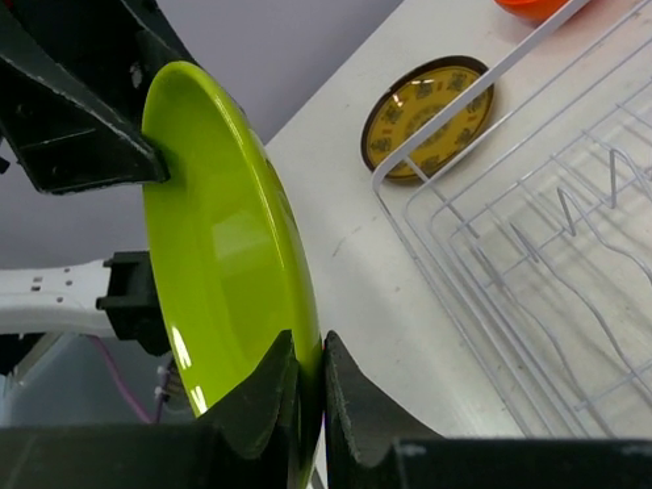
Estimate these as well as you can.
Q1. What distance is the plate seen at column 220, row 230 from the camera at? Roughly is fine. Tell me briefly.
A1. Roughly 20cm from the viewpoint.

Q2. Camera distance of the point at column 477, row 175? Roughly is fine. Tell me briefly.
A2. 47cm from the camera.

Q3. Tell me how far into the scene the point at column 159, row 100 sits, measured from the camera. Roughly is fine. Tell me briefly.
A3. The camera is 19cm from the point at column 159, row 100.

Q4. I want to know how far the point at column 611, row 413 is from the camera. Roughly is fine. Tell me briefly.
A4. 32cm from the camera.

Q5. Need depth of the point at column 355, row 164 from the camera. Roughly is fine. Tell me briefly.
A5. 59cm or so.

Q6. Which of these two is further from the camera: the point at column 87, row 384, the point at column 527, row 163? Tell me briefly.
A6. The point at column 87, row 384.

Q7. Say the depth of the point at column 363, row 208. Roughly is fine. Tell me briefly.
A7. Depth: 55cm.

